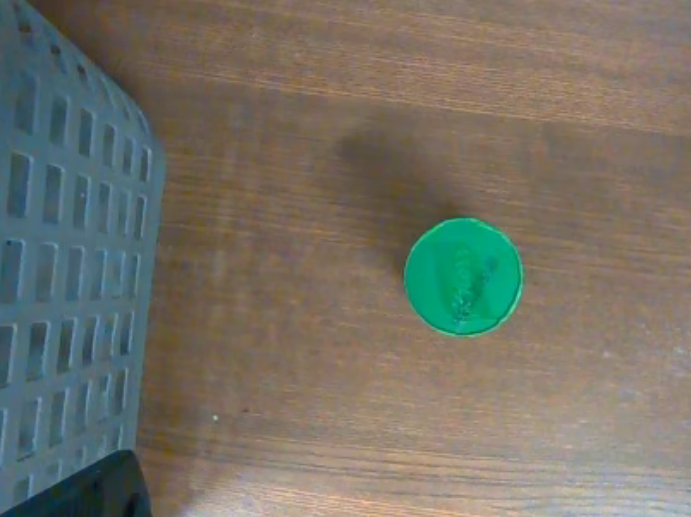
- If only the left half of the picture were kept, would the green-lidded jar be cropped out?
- yes
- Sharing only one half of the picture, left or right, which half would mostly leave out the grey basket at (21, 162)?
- right
